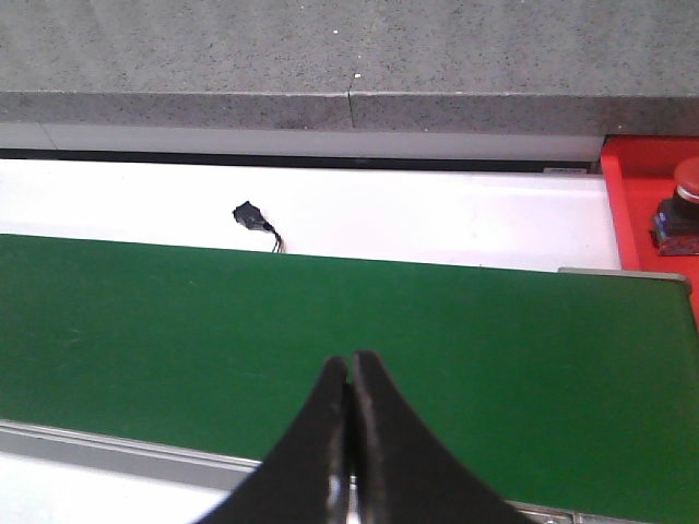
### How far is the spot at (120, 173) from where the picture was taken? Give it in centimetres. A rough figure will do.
It's roughly 60 cm from the lens.

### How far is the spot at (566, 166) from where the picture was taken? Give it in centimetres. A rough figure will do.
It's roughly 51 cm from the lens.

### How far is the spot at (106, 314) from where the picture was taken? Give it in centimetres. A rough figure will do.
It's roughly 38 cm from the lens.

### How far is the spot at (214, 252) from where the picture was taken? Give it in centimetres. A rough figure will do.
It's roughly 40 cm from the lens.

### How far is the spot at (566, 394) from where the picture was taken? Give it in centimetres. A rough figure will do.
It's roughly 30 cm from the lens.

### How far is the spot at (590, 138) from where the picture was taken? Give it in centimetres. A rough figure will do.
It's roughly 48 cm from the lens.

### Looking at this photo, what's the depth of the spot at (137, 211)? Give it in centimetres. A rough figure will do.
Depth: 55 cm.

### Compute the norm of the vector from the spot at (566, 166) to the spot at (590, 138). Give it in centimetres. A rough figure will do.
That's roughly 4 cm.

